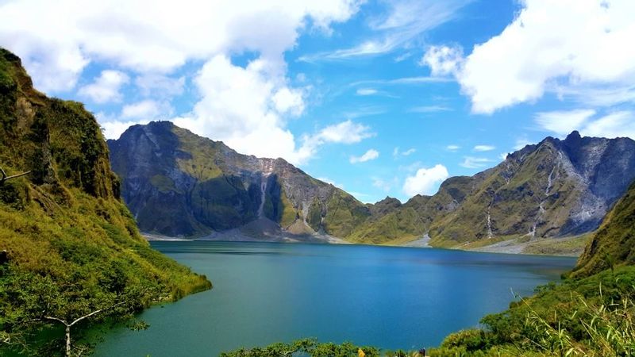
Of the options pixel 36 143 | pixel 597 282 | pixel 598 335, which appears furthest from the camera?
pixel 36 143

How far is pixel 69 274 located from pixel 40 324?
82.5 feet

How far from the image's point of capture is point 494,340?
39844 millimetres

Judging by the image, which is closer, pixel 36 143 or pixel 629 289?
pixel 629 289

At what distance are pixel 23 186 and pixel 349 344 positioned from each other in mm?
51429

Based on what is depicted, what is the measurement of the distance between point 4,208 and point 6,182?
551 centimetres

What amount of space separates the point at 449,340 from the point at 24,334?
136ft

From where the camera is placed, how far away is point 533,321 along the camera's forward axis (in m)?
10.2

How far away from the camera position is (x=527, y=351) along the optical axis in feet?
90.8

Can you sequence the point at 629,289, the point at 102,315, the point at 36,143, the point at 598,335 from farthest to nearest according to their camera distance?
1. the point at 36,143
2. the point at 629,289
3. the point at 102,315
4. the point at 598,335

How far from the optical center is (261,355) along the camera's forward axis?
3541 centimetres

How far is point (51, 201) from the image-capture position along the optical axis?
228 feet

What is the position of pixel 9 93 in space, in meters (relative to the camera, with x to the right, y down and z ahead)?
(-55.07, -15.24, 75.44)

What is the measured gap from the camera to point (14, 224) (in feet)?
172

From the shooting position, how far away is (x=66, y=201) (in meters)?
76.4

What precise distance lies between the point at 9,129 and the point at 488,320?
80.0 meters

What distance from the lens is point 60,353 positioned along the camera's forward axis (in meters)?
27.0

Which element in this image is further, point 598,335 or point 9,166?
point 9,166

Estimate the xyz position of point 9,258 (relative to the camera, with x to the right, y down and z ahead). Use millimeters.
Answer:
(-33857, 8758, 46375)

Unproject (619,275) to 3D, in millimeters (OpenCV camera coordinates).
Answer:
(34254, 11028, 47906)

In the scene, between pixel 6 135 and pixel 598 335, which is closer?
pixel 598 335

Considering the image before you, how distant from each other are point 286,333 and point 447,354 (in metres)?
24.3

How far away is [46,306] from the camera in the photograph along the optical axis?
2645 cm
